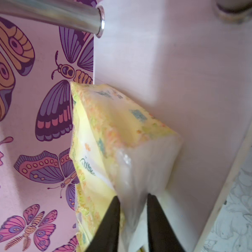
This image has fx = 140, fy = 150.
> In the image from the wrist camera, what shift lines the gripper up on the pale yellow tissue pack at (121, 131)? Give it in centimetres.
left 0.8, then up 4.7
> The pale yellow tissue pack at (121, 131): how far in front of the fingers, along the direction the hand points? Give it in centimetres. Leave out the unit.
1.1
